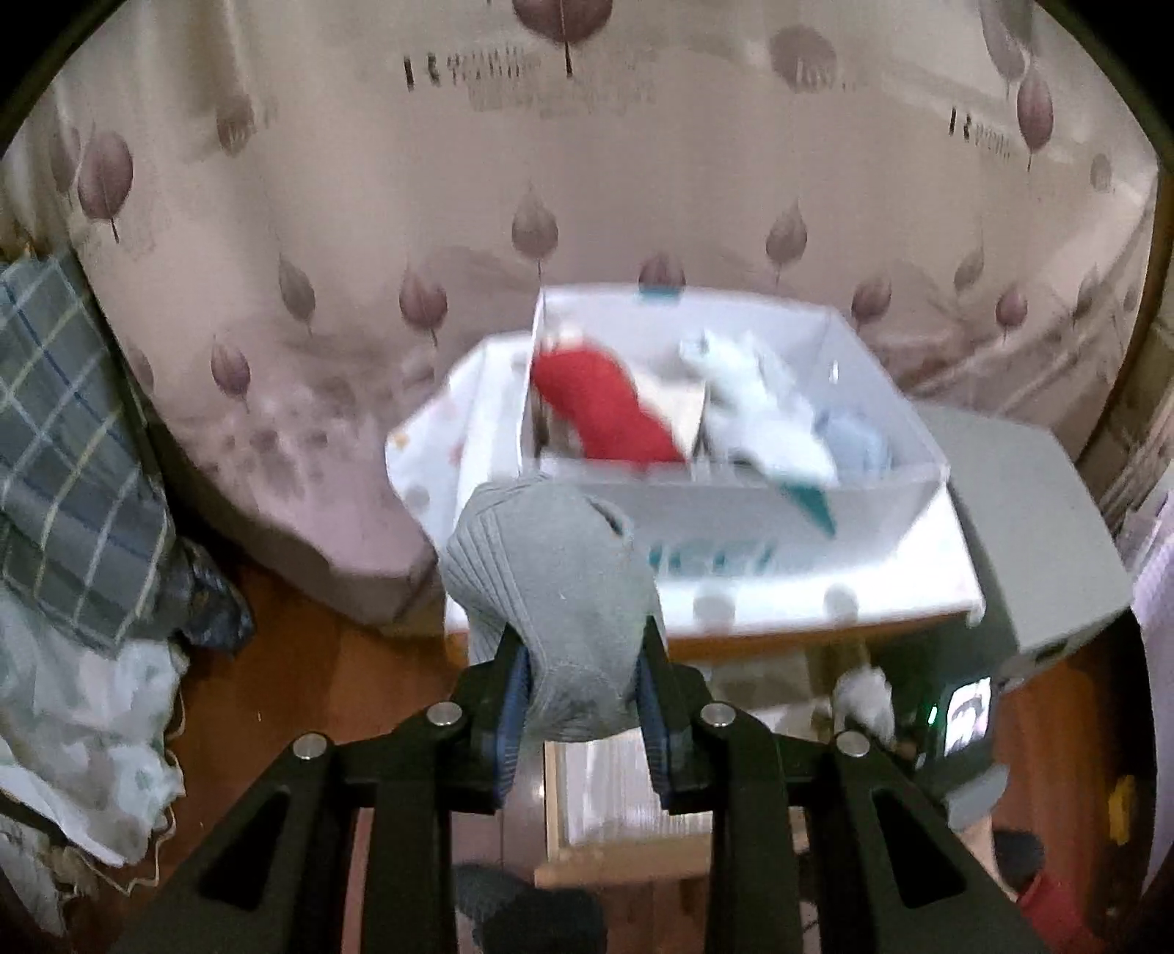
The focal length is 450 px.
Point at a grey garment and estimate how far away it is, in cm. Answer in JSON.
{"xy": [557, 587], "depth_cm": 11.0}
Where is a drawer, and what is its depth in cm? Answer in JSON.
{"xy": [624, 800], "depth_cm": 40.6}
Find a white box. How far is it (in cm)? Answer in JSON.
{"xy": [734, 514], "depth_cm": 26.1}
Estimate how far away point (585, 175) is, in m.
0.381
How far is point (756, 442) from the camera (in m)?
0.314
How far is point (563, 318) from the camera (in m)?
0.396
